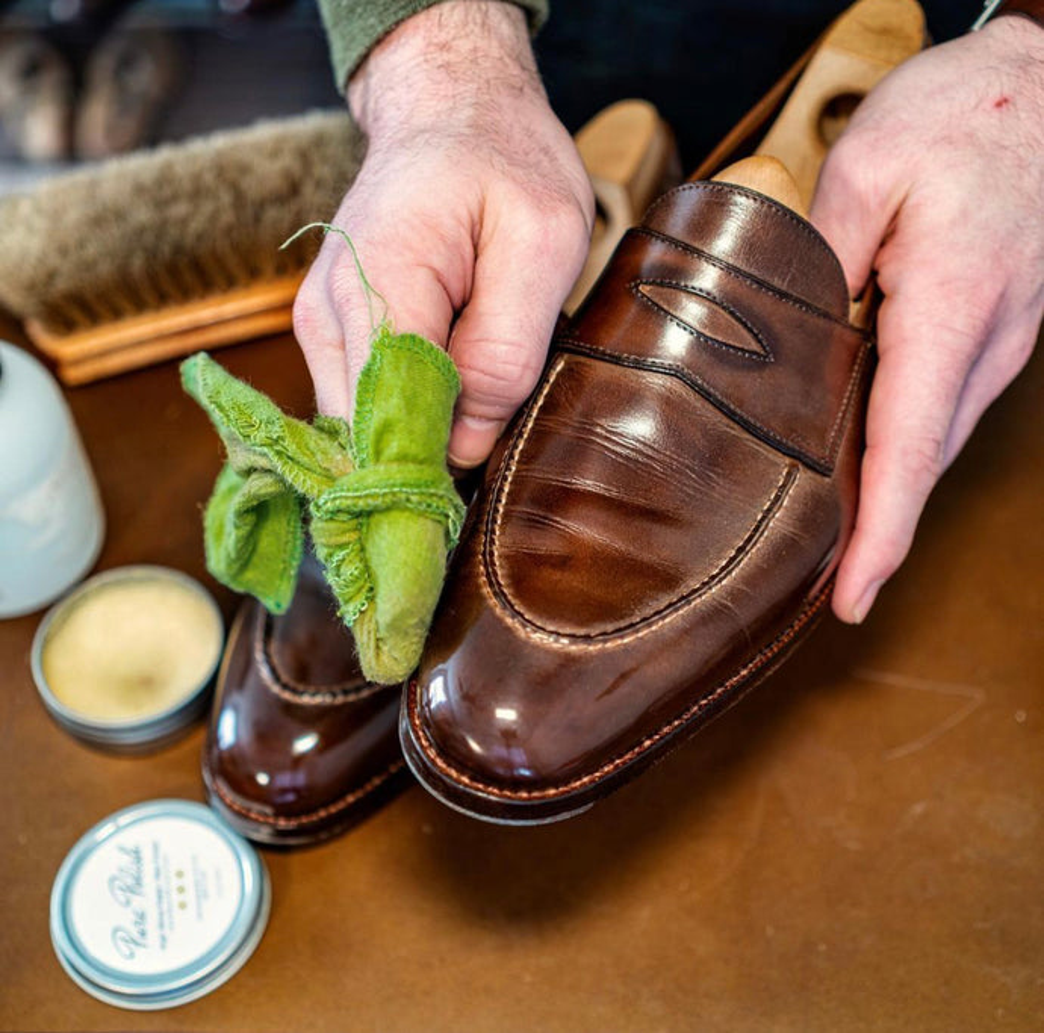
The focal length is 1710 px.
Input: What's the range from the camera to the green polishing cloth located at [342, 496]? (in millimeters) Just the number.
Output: 526
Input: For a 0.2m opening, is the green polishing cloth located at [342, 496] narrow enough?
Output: Yes.
